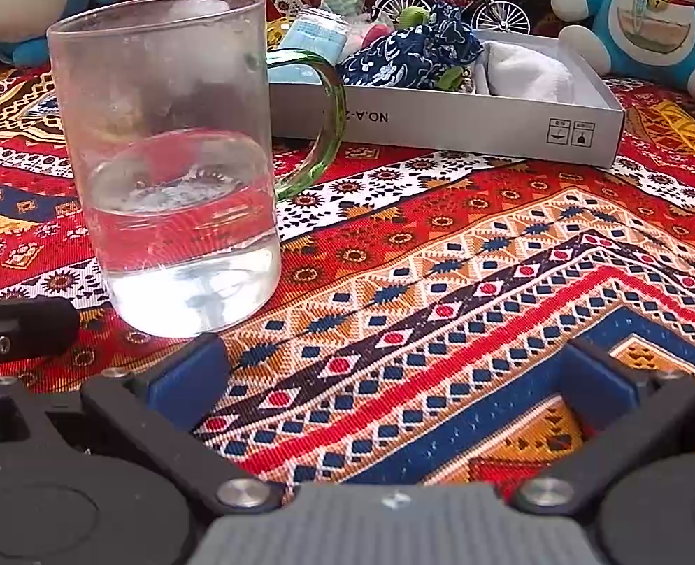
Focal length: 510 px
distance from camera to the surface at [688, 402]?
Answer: around 72 mm
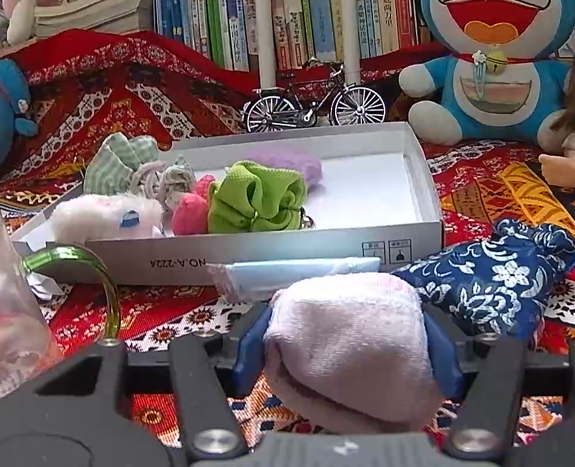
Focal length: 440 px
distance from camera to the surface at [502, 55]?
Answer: around 385 mm
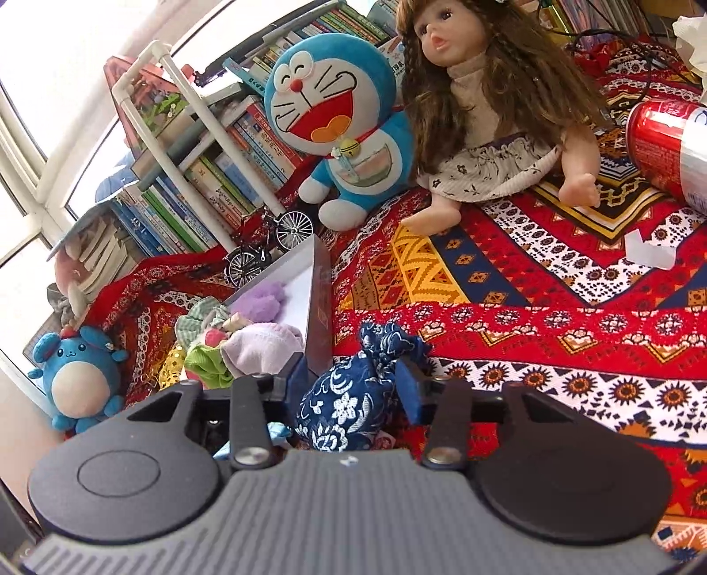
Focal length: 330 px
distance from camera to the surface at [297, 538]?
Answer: around 36 mm
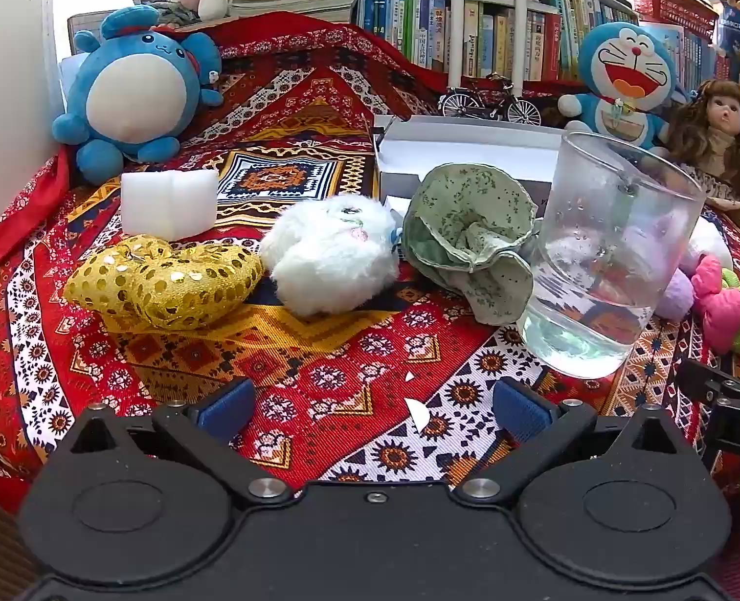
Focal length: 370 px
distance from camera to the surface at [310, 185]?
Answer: around 320 mm
